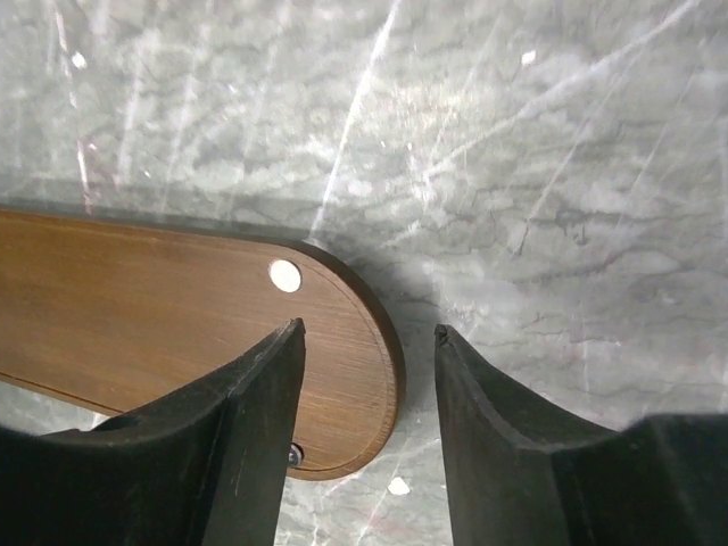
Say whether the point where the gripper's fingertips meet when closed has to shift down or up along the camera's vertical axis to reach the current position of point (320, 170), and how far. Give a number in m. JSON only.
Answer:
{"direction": "up", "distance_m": 0.058}

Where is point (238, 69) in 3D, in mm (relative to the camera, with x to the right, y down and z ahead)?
(-50, -81, 198)

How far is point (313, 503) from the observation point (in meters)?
0.248

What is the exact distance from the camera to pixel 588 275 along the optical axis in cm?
16.3

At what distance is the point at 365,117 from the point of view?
0.181m

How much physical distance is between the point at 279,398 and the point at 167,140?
15.5cm

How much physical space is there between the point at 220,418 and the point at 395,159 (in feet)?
0.409

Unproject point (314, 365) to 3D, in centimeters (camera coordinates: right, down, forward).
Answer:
(-1.8, 3.5, 18.8)

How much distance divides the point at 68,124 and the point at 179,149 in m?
0.070

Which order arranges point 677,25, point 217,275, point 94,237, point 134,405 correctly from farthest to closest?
point 134,405 > point 94,237 > point 217,275 > point 677,25

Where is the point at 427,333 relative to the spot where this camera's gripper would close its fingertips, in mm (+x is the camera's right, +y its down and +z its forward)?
(24, 6, 45)

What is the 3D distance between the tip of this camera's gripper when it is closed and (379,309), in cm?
2.8

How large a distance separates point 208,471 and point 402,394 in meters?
0.116

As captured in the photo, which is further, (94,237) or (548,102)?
(94,237)

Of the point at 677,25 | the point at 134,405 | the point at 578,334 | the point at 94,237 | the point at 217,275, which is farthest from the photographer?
the point at 134,405

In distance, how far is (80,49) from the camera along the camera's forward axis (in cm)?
23.0

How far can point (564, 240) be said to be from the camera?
0.535ft

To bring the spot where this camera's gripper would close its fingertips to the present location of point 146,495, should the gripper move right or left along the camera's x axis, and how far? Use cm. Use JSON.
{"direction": "left", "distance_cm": 2.5}

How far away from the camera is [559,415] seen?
0.254 feet

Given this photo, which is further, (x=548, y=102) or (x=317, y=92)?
(x=317, y=92)

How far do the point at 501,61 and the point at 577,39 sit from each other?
23 millimetres

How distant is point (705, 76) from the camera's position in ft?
0.442

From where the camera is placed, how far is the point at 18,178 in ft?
0.899

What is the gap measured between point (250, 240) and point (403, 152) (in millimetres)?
65

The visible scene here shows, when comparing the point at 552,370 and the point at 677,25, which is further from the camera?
the point at 552,370

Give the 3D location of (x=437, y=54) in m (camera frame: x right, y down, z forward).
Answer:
(0.025, -0.074, 0.164)

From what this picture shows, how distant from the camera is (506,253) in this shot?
0.567 ft
